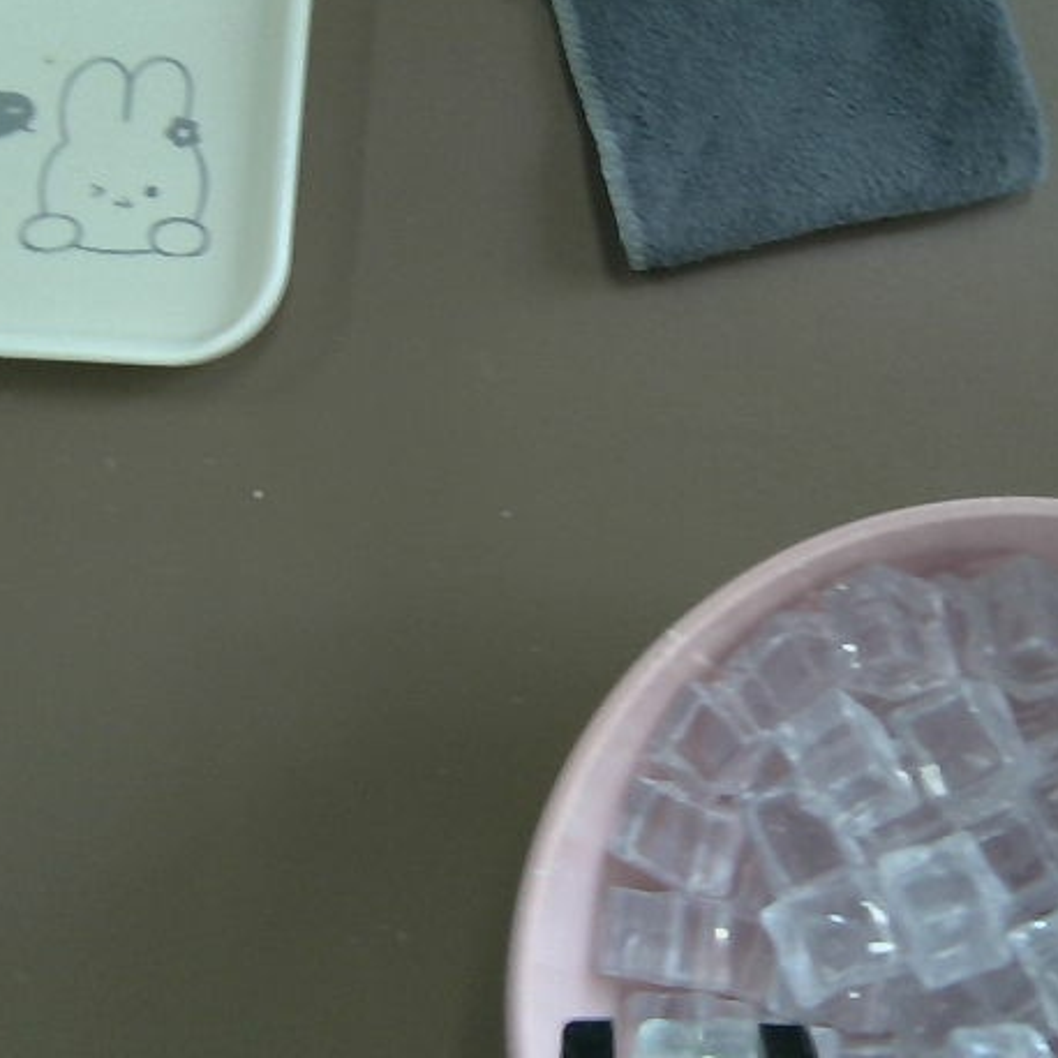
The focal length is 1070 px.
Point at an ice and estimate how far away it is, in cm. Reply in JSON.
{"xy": [943, 890], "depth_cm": 23.7}
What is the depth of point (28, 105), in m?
0.34
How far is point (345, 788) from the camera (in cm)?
30.9
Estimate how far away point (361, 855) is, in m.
0.31
